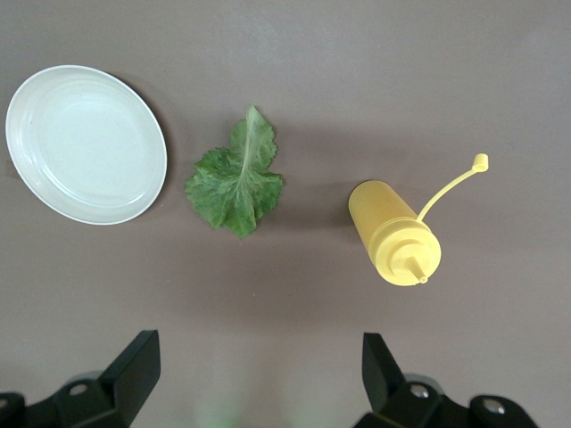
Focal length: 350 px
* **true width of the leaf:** 0.141 meters
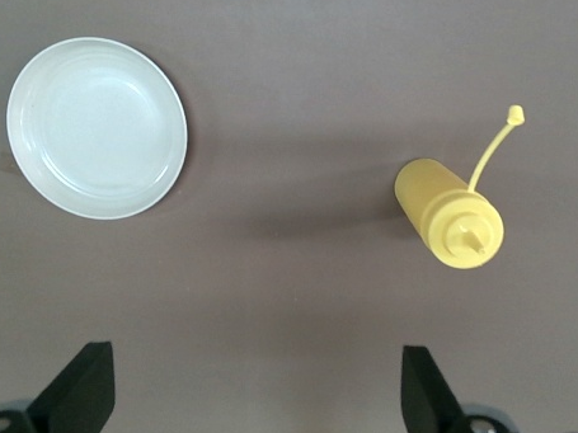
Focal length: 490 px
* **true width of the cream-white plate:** 0.199 meters
